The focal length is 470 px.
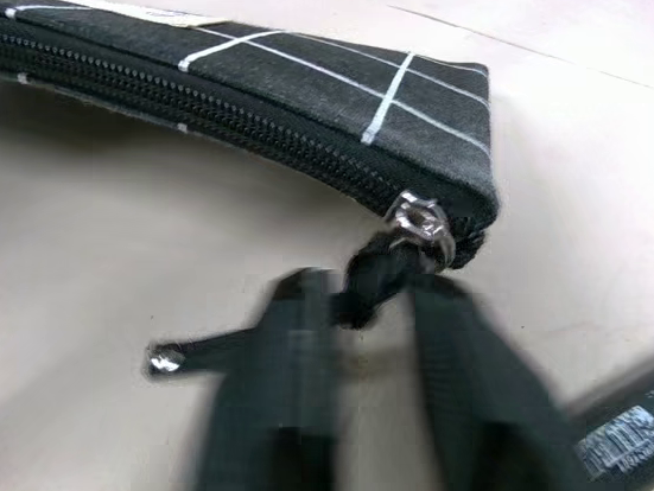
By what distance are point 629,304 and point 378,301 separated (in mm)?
93

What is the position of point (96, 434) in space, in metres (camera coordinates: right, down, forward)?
(-0.052, 0.043, 0.105)

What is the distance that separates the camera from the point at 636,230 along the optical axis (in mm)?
157

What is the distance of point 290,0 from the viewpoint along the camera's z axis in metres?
0.264

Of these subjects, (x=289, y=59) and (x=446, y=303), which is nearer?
(x=446, y=303)

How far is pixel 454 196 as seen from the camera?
0.098 m

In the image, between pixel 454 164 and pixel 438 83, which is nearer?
pixel 454 164

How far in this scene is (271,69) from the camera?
0.116 meters

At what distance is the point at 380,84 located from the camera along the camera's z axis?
0.127 m

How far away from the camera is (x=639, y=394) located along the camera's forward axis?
4.40 inches

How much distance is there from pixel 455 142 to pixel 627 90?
0.161 metres

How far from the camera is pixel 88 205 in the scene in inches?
5.56

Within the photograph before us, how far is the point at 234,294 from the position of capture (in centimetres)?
12.6

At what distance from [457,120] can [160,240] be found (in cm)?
9.0

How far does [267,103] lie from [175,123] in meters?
0.024

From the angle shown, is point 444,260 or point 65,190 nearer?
point 444,260

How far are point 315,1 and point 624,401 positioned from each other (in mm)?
247

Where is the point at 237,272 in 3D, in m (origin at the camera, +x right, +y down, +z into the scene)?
(-0.025, 0.007, 0.130)

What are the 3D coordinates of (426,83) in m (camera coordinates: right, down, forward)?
(0.030, -0.048, 0.139)

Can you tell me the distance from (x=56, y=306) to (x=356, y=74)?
4.09 inches

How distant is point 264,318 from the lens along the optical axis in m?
0.077
